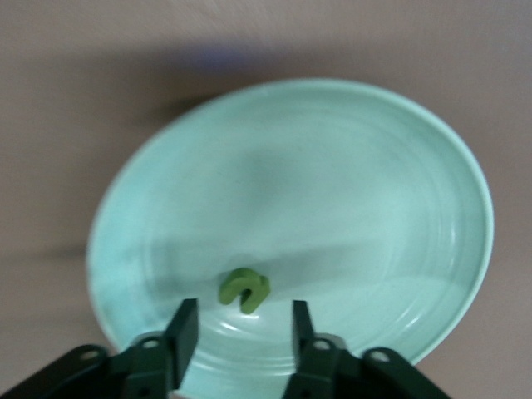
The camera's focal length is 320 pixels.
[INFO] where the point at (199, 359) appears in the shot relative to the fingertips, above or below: Below.
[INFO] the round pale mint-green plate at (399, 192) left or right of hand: Right.
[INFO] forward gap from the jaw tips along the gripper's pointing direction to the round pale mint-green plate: 5 millimeters.
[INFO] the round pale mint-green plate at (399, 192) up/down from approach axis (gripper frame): Up 64 millimeters.
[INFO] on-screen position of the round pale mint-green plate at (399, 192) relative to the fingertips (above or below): Above.
